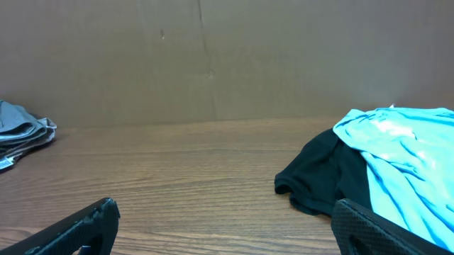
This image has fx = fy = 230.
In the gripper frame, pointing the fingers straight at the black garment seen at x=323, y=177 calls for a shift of 15.2 centimeters right and 14.9 centimeters down.
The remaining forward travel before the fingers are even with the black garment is 22.1 centimeters.
